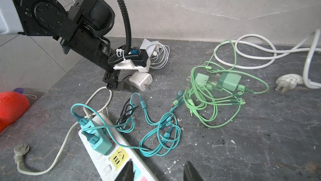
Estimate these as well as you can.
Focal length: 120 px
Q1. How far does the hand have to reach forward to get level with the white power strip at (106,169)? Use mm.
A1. It's 100 millimeters.

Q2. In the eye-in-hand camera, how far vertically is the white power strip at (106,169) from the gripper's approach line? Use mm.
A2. I'd say 152 millimeters down.

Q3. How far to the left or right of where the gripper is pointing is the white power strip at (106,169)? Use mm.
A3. Roughly 108 millimeters to the left for the white power strip at (106,169).

